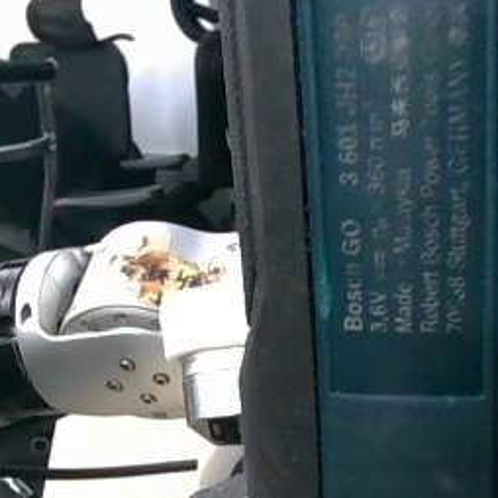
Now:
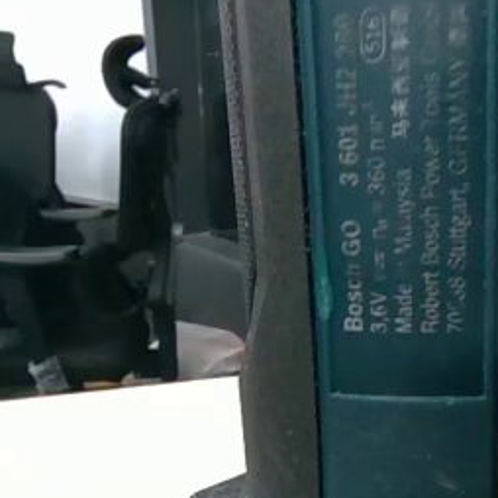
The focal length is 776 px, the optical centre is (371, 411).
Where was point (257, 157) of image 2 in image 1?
on the gripper
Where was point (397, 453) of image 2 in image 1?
moved
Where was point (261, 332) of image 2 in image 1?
on the gripper
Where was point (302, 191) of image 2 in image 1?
on the gripper
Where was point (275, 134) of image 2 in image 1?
on the gripper
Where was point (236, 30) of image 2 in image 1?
on the gripper
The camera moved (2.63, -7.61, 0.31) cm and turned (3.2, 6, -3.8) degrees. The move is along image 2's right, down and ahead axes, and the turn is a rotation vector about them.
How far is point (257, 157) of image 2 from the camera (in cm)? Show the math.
Match in image 1: it moves with the camera, so can't triangulate
Depth by eye ≈ 6.2 cm
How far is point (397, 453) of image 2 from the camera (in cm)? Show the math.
Match in image 1: it moved, so can't triangulate
Depth by eye ≈ 6.3 cm
